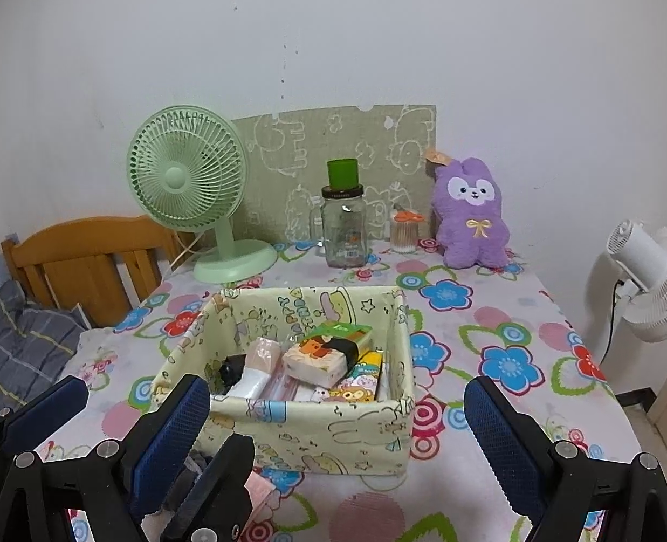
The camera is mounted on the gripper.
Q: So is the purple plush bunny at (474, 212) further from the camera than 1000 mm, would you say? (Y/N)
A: N
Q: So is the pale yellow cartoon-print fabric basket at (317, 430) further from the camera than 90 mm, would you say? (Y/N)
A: Y
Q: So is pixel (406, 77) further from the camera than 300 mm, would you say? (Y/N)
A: Y
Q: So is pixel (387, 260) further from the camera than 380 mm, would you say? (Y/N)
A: Y
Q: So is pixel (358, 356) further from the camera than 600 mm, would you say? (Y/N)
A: N
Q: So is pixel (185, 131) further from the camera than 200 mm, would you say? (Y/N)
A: Y
